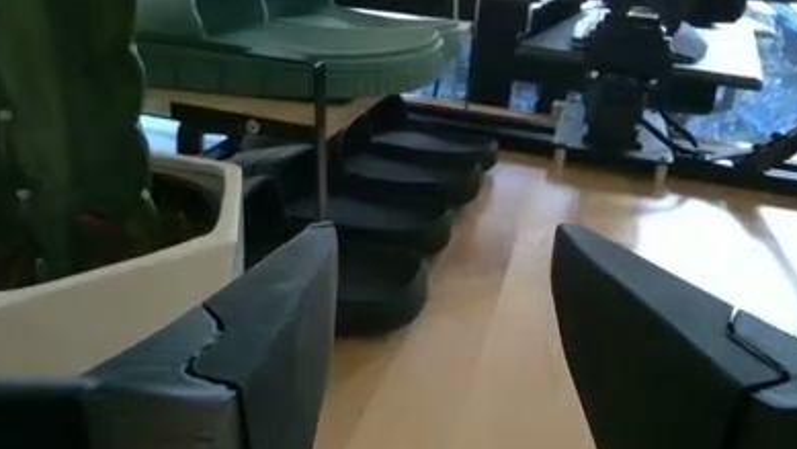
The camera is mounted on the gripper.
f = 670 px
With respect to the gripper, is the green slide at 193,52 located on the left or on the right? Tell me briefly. To reach the green slide at 193,52, the hand has to go left.
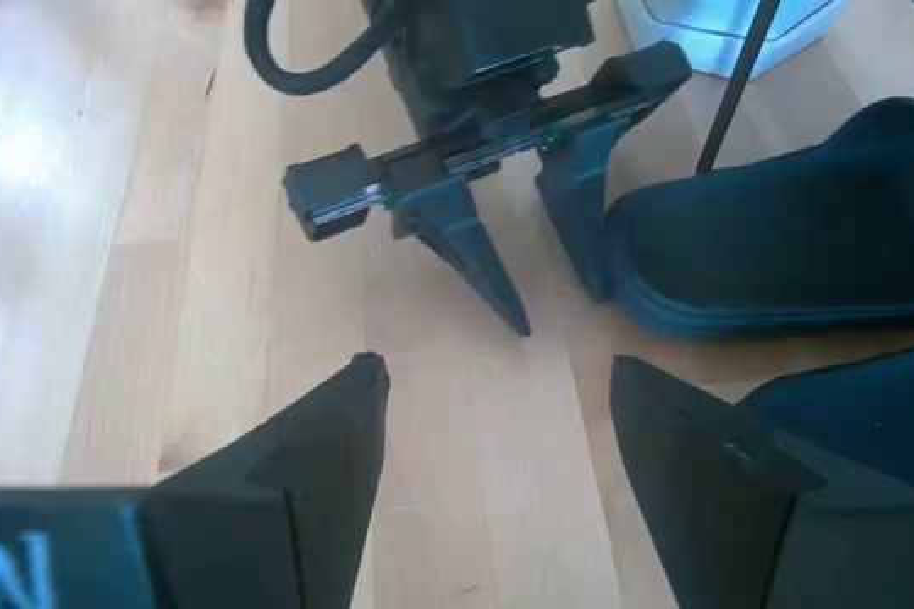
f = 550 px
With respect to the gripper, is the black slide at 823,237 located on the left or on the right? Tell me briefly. To reach the black slide at 823,237, the hand has to go right.
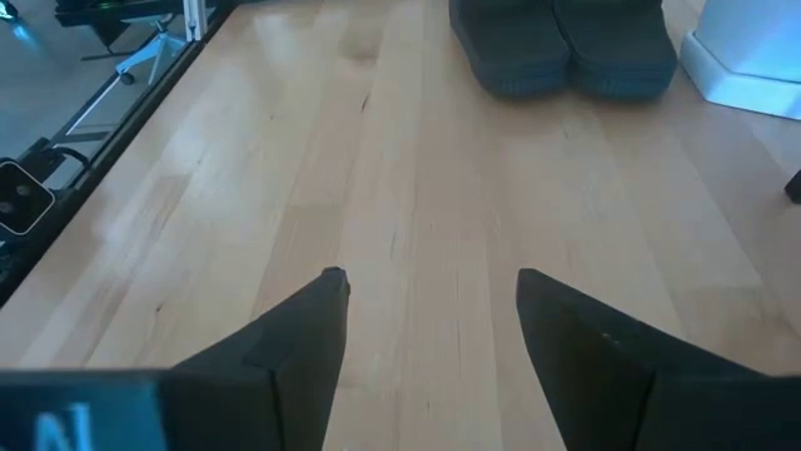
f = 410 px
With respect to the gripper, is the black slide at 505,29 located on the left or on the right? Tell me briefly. To reach the black slide at 505,29, the hand has to go right.
